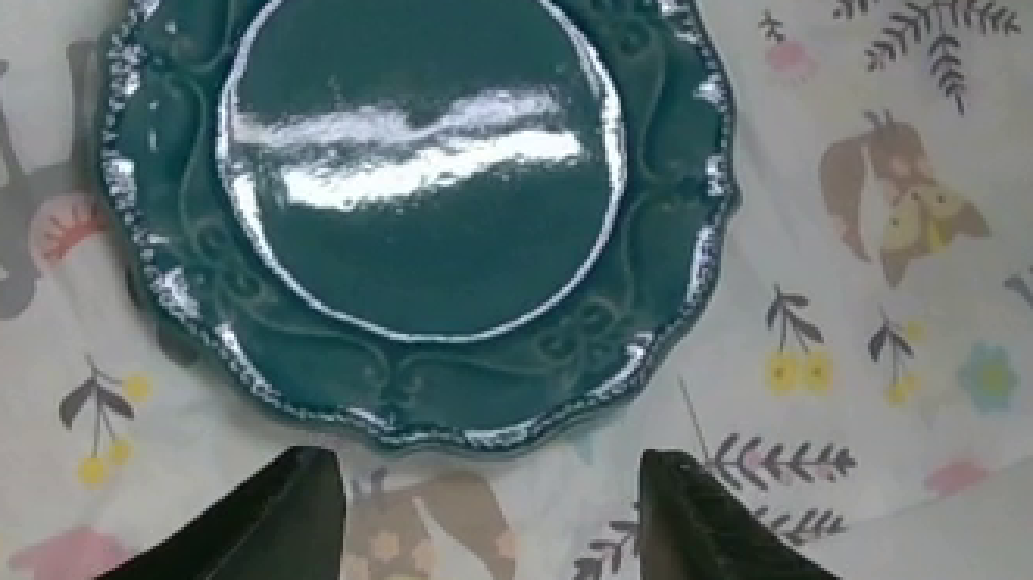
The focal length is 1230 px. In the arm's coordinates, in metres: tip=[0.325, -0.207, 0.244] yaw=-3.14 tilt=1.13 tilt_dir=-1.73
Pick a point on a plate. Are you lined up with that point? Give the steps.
Plate: at (419, 120)
Where the gripper would land, going straight down: (273, 550)
Offset right in the image ≈ 0.040 m
Offset up in the image ≈ 0.136 m
Image right, in the arm's axes = (cos(yaw), sin(yaw)) = (cos(-3.14), sin(-3.14)) = (-1.000, -0.002)
Image up, in the arm's axes = (-sin(yaw), cos(yaw)) = (0.002, -1.000)
Move = offset right × image right + offset up × image up = 0.040 × (-1.000, -0.002) + 0.136 × (0.002, -1.000) = (-0.040, -0.136) m
Target = tip + move = (0.325, -0.207) + (-0.040, -0.136) = (0.285, -0.343) m
Distance to move = √((-0.040)² + (-0.136)²) = 0.142 m
Lined up (within 0.02 m)? 0.142 ≥ 0.02, so no
